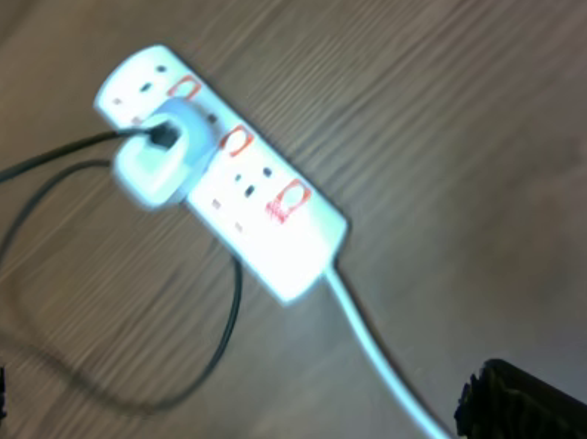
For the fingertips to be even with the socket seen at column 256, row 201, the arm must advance 8.5 inches.
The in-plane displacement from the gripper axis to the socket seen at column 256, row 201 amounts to 0.3 inches right and 2.2 inches down.
